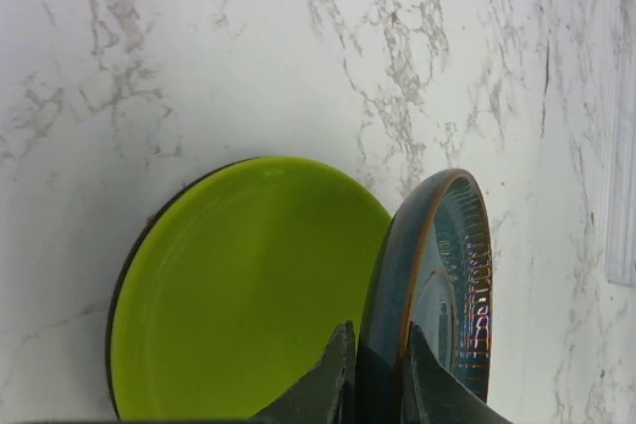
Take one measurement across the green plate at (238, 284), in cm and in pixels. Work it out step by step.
Actual size ≈ 13.1 cm
Edges: (114, 402), (352, 179)
Size in pixels = √((352 - 114)² + (402 - 179)²) = 326 px
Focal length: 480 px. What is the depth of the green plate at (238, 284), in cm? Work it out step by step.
Distance = focal length × actual size / size in pixels = 480 × 13.1 / 326 = 19.3 cm
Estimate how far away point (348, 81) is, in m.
0.263
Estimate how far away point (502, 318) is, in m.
0.367
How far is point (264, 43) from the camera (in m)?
0.228
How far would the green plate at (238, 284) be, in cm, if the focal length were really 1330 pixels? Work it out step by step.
Distance = focal length × actual size / size in pixels = 1330 × 13.1 / 326 = 53.4 cm
